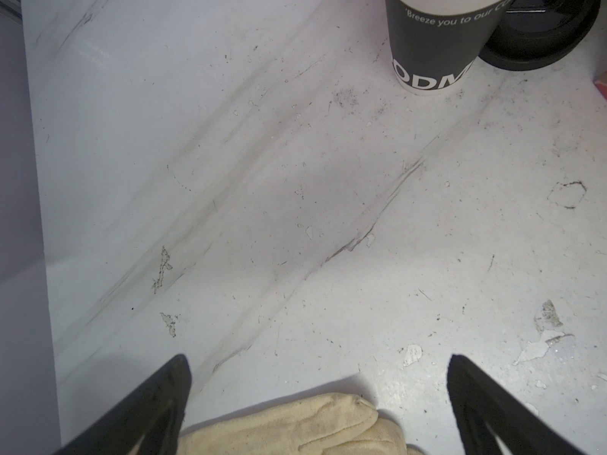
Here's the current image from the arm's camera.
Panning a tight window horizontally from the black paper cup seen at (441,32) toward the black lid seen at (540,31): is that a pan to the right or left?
right
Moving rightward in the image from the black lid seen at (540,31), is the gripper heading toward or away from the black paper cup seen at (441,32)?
away from
